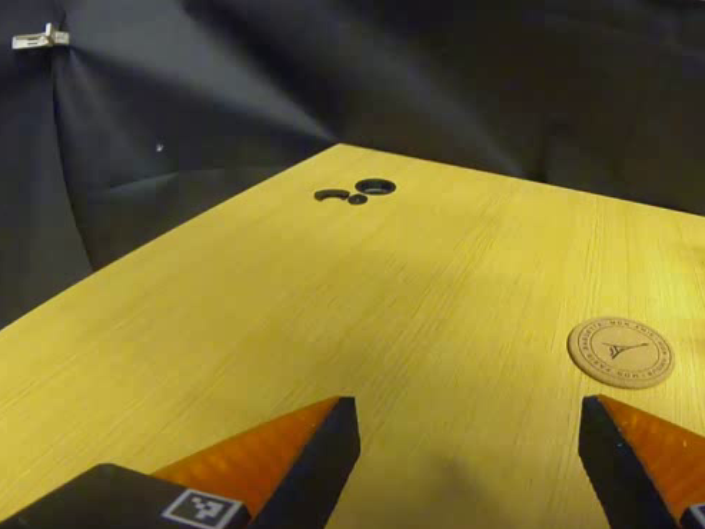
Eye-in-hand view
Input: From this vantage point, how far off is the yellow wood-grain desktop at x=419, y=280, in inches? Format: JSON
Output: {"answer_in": 15}
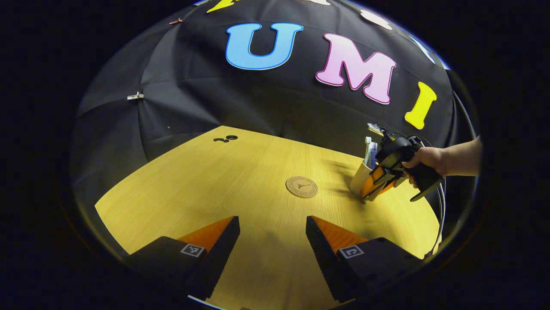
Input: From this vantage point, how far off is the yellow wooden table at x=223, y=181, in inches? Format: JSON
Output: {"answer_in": 12}
